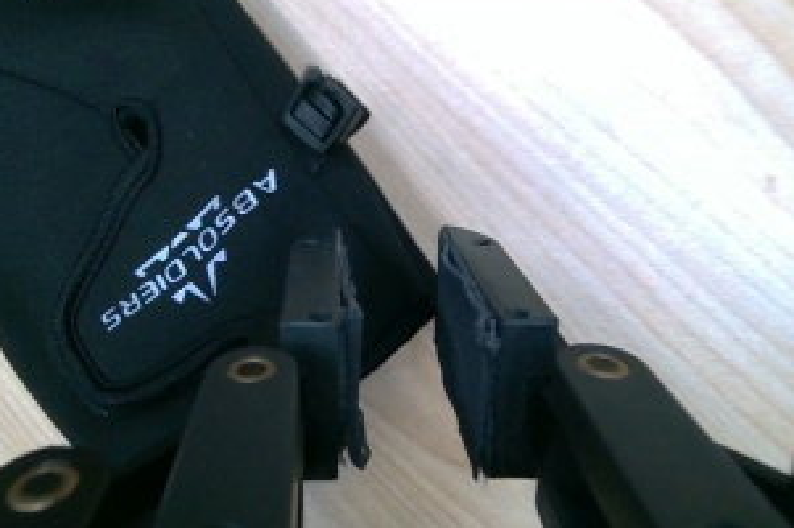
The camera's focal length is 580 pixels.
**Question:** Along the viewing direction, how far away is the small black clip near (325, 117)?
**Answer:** About 5 in from the camera.

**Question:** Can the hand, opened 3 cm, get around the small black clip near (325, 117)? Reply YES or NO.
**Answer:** YES

